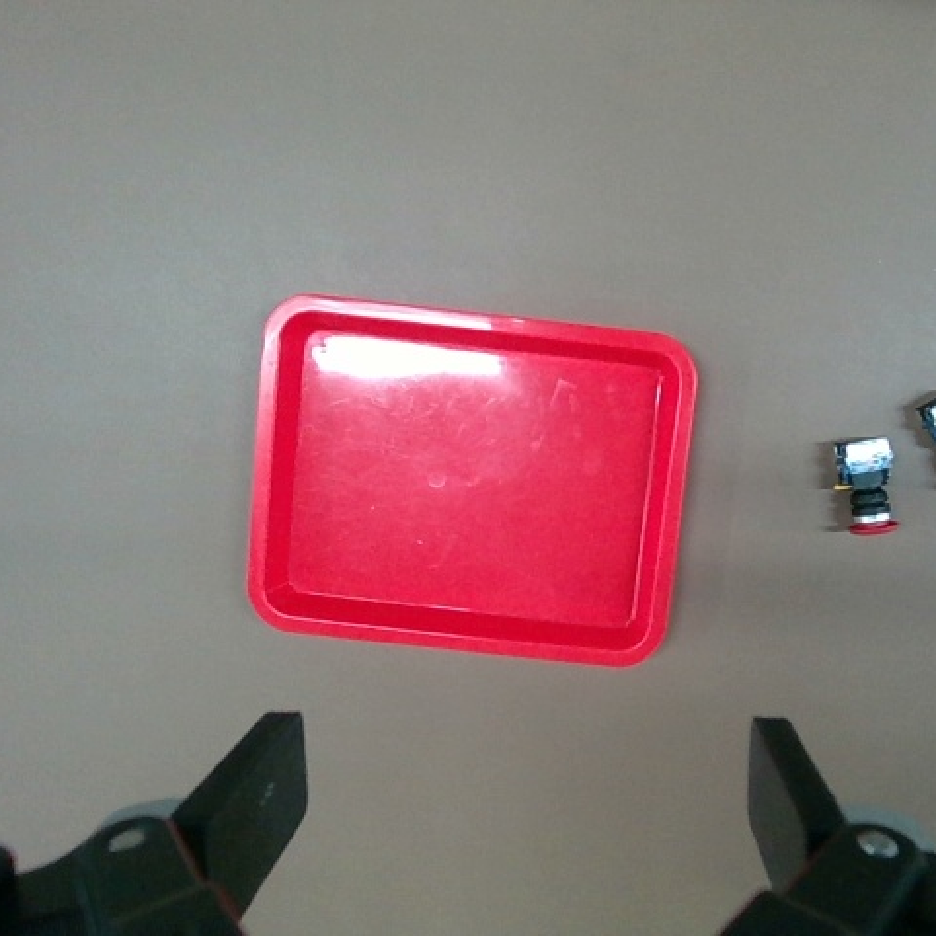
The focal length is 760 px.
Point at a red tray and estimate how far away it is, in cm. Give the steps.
Pixel: (472, 476)
Endpoints: (255, 458), (682, 504)
Span in the image = √((682 - 255)² + (504 - 458)²) = 429 px
True span ≈ 33.5 cm
Distance = focal length × true span / span in the image = 760 × 33.5 / 429 = 59.3 cm
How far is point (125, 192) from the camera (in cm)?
58.7
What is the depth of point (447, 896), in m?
0.66
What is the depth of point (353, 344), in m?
0.60
